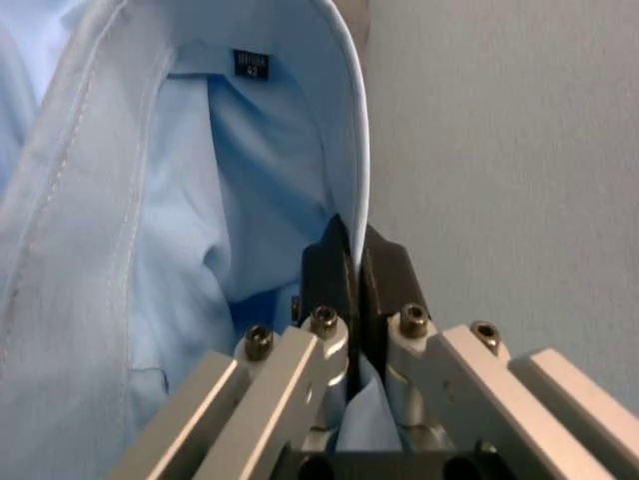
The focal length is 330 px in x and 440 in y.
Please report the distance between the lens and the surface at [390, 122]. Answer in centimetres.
about 51.3 centimetres
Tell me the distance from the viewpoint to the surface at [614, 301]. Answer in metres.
about 0.338 metres
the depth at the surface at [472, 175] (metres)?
about 0.435 metres
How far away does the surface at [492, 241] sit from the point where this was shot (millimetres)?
about 407 millimetres
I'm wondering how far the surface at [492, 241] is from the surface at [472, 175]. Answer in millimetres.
about 73 millimetres
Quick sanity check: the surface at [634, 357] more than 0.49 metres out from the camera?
no
